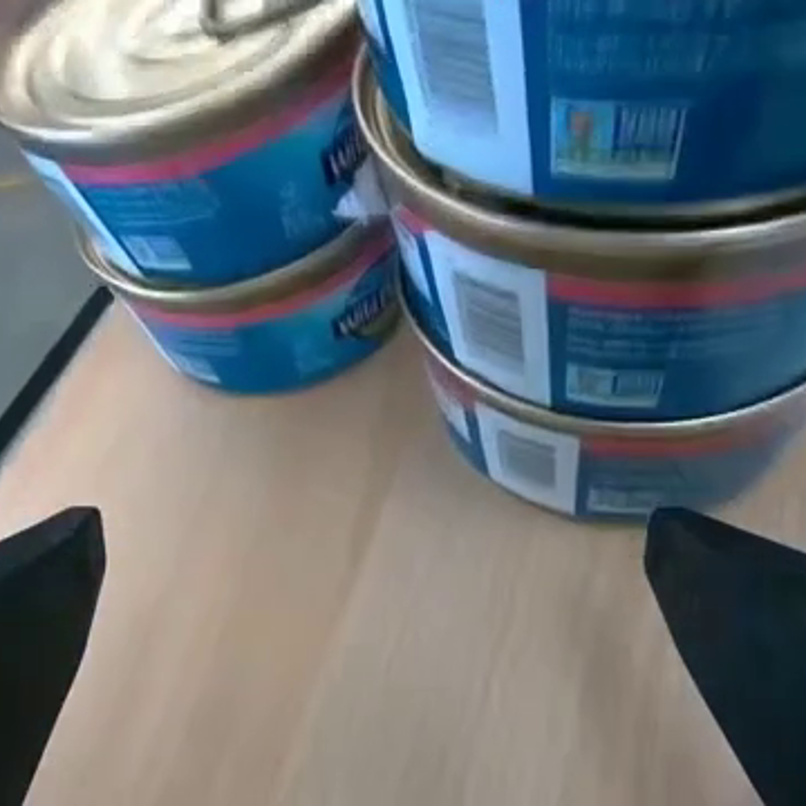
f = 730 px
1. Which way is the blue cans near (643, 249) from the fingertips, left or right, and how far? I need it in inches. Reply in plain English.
The lateral offset of the blue cans near (643, 249) from the gripper fingertips is 1.2 in right.
